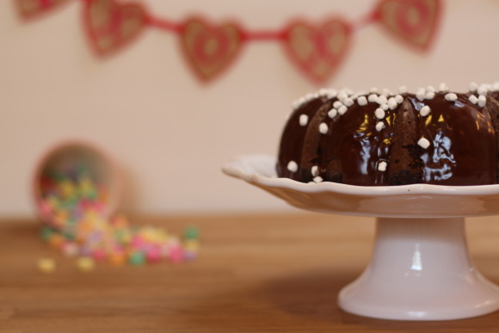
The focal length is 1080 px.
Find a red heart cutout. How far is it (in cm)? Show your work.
Position in the image: (317, 47)
Edges: (287, 53), (349, 40)
Apparent span = √((349 − 287)² + (53 − 40)²) = 63 px
Actual span ≈ 7.8 cm
Distance from the camera = focal length × actual span ÷ apparent span = 1080 × 7.8 ÷ 63 = 133.7 cm
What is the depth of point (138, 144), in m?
1.349
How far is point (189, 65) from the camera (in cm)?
133.4
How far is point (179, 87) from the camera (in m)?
1.340
